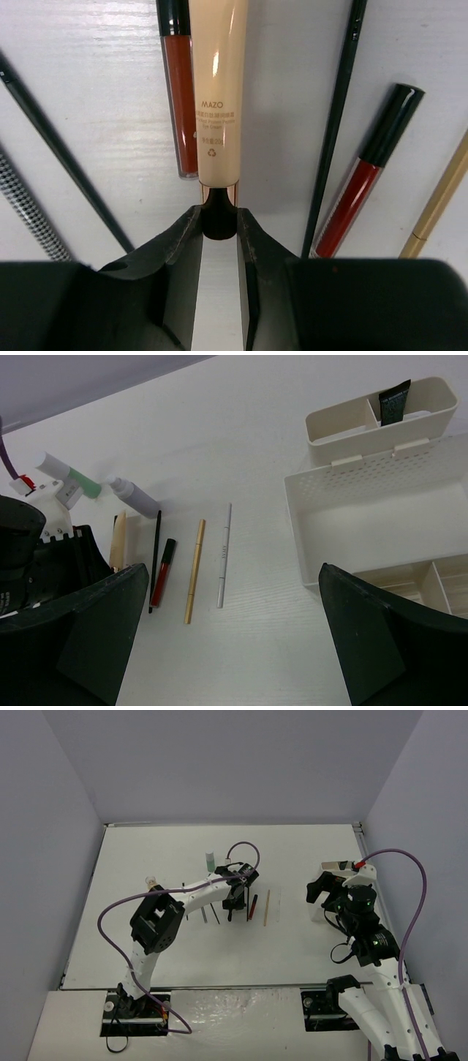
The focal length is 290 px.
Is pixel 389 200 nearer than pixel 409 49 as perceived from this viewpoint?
No

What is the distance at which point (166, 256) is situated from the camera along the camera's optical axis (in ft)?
0.27

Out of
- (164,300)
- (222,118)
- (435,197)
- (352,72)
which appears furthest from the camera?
(435,197)

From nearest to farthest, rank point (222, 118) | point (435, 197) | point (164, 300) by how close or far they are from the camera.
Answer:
point (164, 300) < point (222, 118) < point (435, 197)

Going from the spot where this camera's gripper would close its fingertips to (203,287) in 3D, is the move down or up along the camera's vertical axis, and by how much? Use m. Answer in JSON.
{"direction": "down", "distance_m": 0.054}

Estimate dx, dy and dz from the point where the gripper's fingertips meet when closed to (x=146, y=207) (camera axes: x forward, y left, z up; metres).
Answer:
(0.013, 0.043, 0.002)

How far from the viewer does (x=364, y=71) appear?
0.13 meters

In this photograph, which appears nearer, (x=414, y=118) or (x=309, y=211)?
(x=414, y=118)

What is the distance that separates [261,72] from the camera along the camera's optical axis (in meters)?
0.13

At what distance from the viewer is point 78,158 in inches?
5.89

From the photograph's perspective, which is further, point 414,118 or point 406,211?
point 406,211

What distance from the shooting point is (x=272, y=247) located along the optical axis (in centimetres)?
9.1

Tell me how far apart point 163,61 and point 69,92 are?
48 mm

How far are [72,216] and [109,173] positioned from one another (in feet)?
0.13

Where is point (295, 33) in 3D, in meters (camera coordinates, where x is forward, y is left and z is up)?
(0.124, -0.028, 0.064)

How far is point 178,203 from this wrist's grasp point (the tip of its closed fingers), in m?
0.03

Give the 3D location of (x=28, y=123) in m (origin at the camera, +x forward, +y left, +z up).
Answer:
(0.141, 0.101, 0.029)

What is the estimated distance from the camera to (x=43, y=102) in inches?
5.38

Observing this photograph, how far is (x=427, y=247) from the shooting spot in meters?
0.18

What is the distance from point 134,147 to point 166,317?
9.6 cm

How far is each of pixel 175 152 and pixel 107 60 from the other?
0.172ft

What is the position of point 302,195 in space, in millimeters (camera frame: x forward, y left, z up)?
(159, -40, -8)

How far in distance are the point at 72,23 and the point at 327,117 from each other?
0.404 feet

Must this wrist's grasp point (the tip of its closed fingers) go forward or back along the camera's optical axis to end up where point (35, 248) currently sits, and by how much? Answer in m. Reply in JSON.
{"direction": "forward", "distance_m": 0.027}

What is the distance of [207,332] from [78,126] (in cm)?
16.6

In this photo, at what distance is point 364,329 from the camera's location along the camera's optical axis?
29 millimetres

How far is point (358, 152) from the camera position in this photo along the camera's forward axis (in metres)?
0.15
